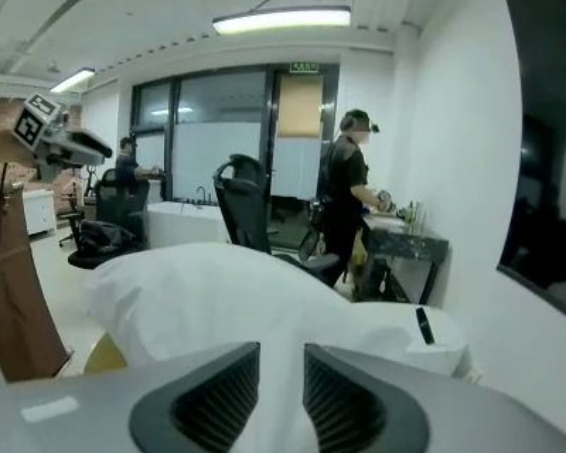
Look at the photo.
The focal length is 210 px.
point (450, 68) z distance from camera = 109 cm
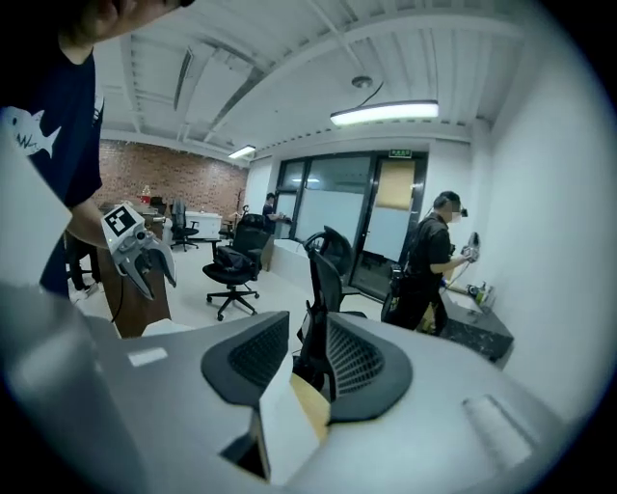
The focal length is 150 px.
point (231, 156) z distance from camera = 315 cm
